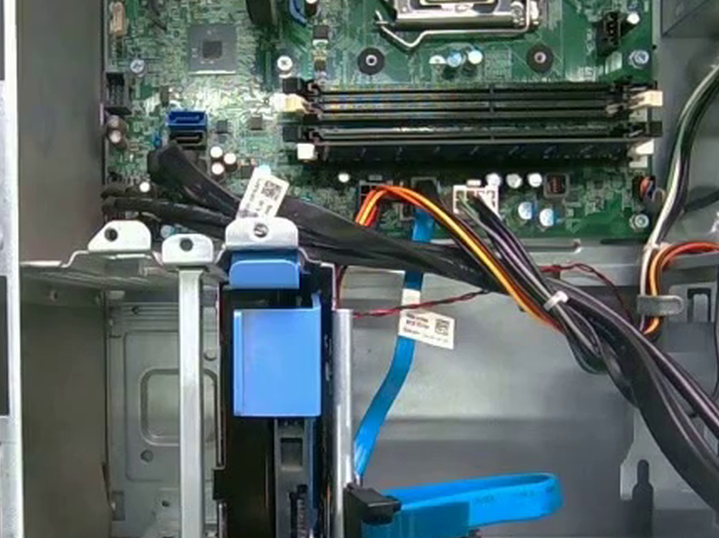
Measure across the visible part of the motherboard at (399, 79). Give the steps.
Physical span ~ 24.4 cm
Opposite edges: (106, 79), (654, 79)
Span in pixels = 654 - 106 = 548 px
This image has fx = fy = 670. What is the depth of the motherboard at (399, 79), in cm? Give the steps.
Depth = focal length * physical span / span in pixels = 670 * 24.4 / 548 = 29.8 cm
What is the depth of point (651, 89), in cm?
28.0
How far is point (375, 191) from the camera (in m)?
0.270
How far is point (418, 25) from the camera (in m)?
0.294
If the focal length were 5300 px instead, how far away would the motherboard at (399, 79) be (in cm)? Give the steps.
Depth = focal length * physical span / span in pixels = 5300 * 24.4 / 548 = 236.0 cm
